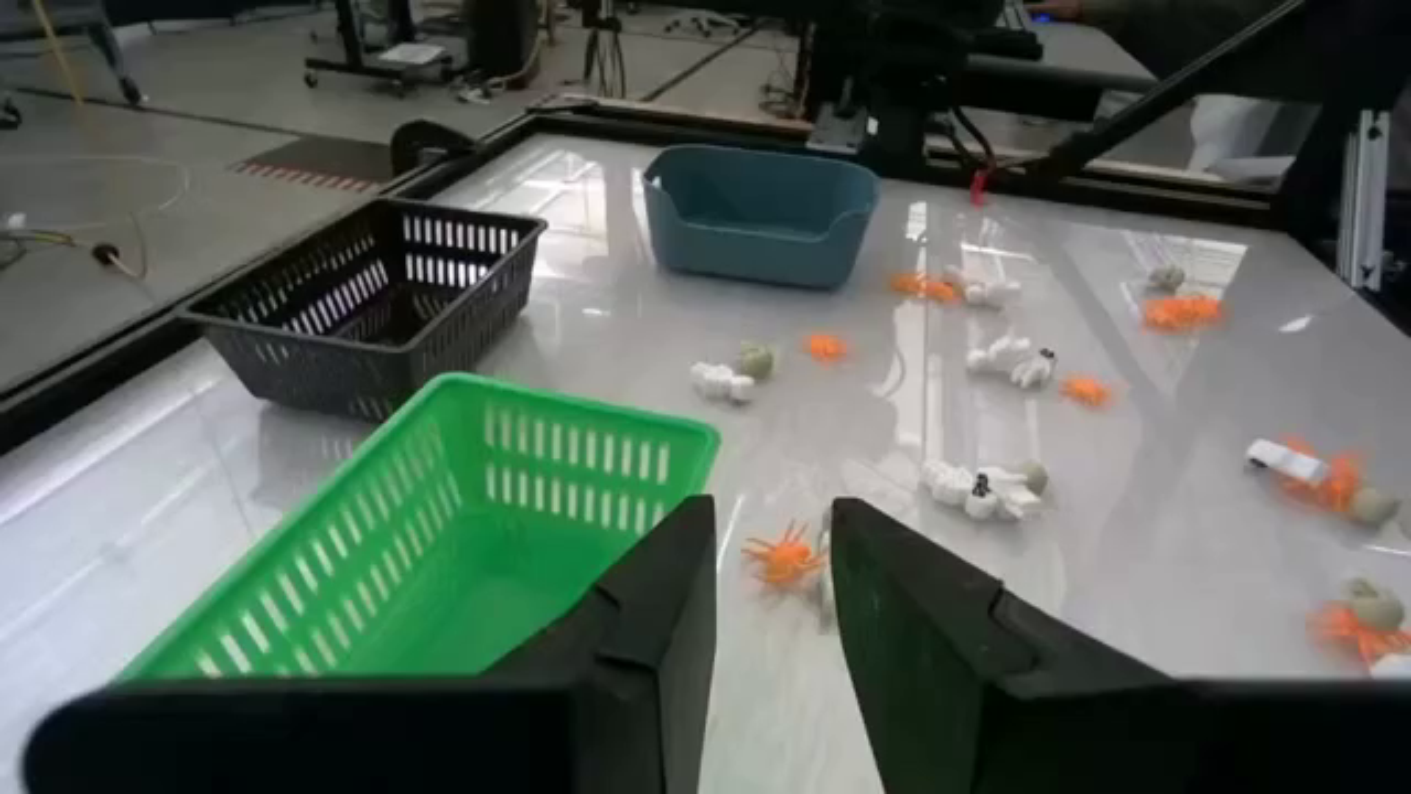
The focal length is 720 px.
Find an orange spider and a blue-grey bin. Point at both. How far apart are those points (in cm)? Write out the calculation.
Orange spider: at (785, 554), depth: about 27.9 cm
Blue-grey bin: at (757, 212), depth: about 53.8 cm
Gap across the image: about 20.3 cm
Depth gap = 53.8 - 27.9 = 25.9 cm
Distance = sqrt(gap across the image^2 + depth gap^2) = sqrt(20.3^2 + 25.9^2) = 32.9 cm
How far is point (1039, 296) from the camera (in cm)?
48.7
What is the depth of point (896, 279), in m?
0.496
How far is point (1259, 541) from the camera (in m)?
0.304
